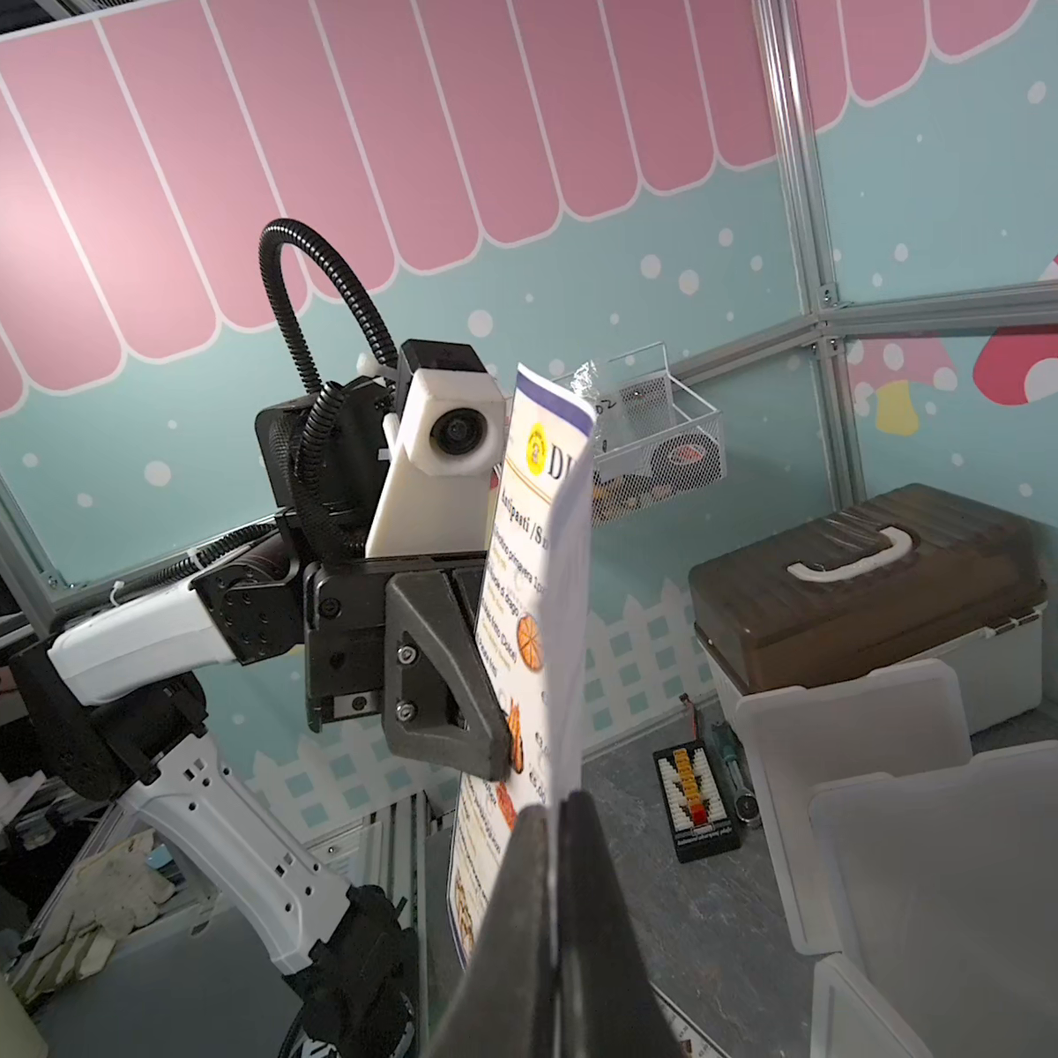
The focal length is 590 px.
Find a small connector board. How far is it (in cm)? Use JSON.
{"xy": [703, 828], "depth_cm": 63.7}
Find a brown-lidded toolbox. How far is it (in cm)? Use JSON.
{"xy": [903, 578], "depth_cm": 59.4}
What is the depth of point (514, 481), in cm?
16.4
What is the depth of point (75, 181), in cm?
60.9
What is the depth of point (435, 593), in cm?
22.5
